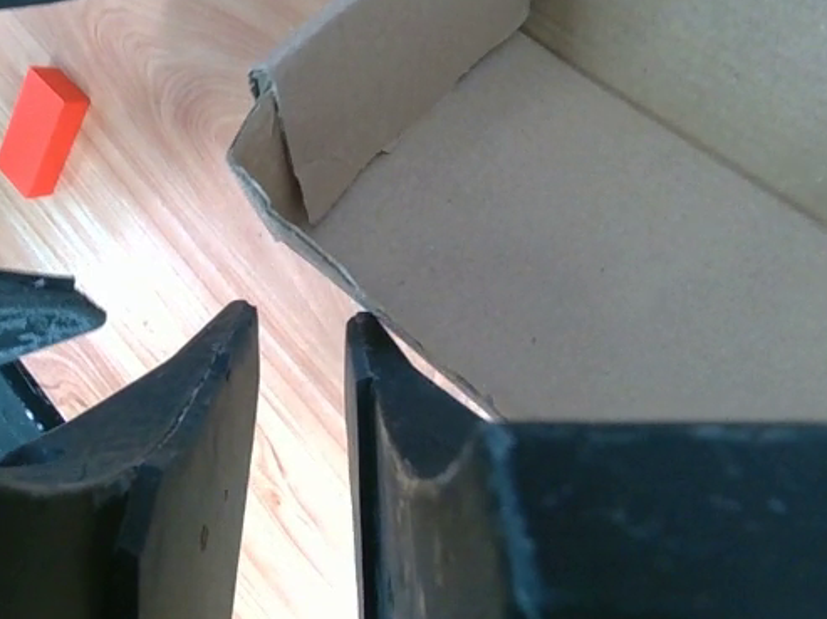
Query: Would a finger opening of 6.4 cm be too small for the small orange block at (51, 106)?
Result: no
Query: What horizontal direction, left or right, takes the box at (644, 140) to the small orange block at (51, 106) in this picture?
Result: left
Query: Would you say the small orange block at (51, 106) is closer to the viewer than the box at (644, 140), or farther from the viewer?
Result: farther
